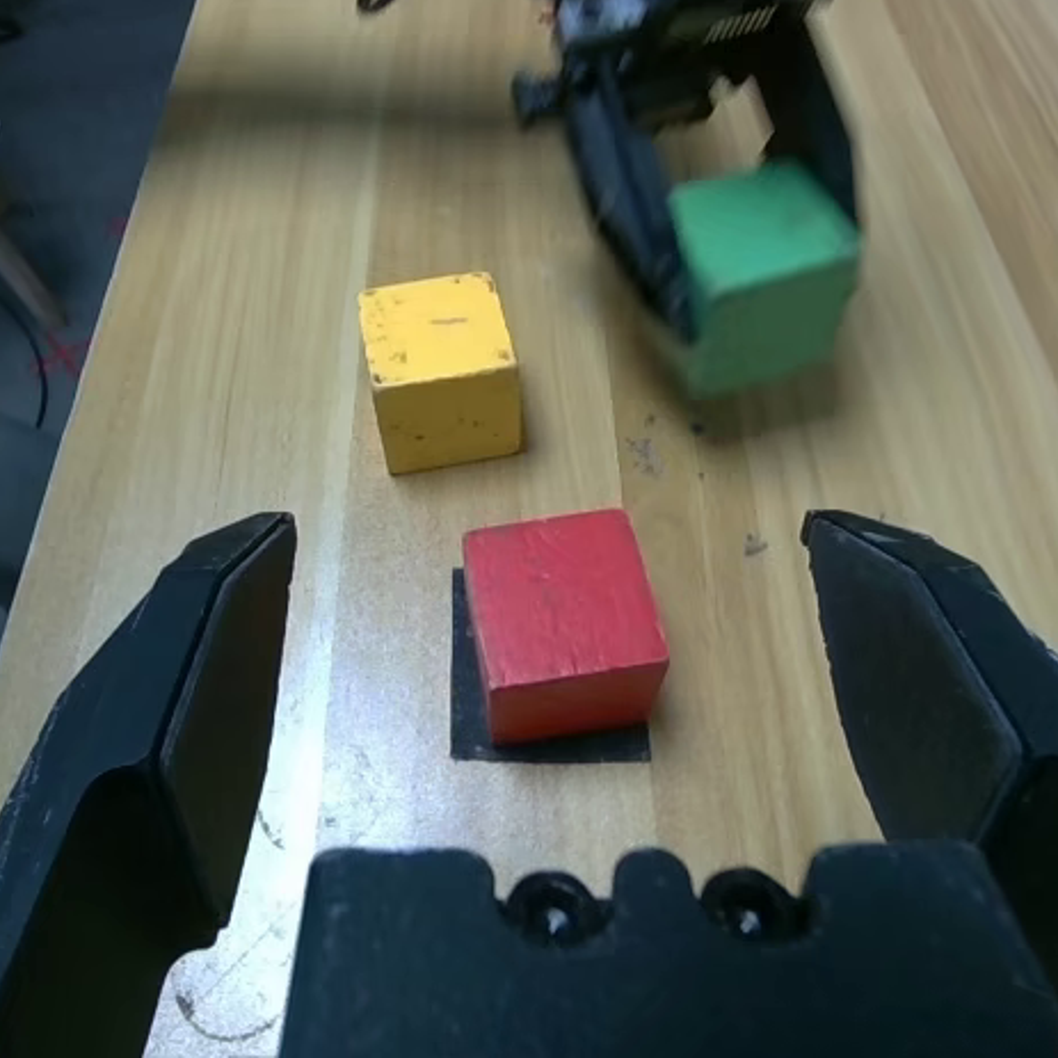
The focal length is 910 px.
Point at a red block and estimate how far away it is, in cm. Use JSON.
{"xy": [560, 622], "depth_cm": 19.6}
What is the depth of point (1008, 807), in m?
0.079
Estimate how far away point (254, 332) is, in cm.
29.8
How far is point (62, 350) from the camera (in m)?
1.344
